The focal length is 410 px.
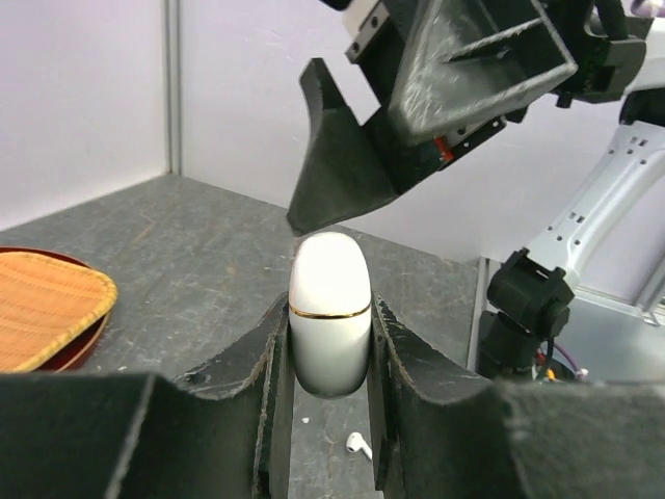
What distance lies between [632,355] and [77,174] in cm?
98.1

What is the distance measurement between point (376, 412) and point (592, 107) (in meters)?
0.725

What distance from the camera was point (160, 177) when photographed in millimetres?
897

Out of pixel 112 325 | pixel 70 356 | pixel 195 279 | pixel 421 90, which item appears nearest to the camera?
pixel 421 90

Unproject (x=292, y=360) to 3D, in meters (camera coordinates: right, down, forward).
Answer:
(-0.013, 0.031, 0.115)

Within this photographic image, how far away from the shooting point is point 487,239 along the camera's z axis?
0.789 m

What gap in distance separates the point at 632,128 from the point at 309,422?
46.9cm

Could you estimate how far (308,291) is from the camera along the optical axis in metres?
0.106

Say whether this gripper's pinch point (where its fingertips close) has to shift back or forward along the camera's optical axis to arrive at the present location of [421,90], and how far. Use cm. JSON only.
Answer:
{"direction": "back", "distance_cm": 1.9}

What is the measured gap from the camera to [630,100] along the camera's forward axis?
0.451 meters

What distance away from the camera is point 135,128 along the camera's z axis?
83.7 cm

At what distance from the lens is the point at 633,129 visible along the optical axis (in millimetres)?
441

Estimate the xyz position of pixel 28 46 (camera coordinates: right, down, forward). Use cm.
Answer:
(-46.4, -30.7, 60.4)

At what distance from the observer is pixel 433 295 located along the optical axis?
2.169 ft

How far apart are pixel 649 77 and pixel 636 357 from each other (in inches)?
17.66

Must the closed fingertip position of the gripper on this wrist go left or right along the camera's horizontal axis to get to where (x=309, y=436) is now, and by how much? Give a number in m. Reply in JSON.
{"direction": "left", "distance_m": 0.027}

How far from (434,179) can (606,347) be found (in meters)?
0.397

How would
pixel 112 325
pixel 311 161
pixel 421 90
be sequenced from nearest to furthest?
1. pixel 421 90
2. pixel 311 161
3. pixel 112 325

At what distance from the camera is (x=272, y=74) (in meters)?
0.807

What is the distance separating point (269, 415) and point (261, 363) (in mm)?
12

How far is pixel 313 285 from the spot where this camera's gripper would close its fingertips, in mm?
44

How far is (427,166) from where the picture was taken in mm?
225

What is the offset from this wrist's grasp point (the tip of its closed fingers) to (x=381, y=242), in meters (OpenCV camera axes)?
(0.086, -0.035, 0.647)

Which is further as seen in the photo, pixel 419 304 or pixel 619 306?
pixel 619 306

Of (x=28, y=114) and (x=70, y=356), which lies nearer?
(x=70, y=356)

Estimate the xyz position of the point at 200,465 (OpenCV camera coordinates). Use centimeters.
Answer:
(-1.7, 2.6, 4.9)

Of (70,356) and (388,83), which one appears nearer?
(388,83)
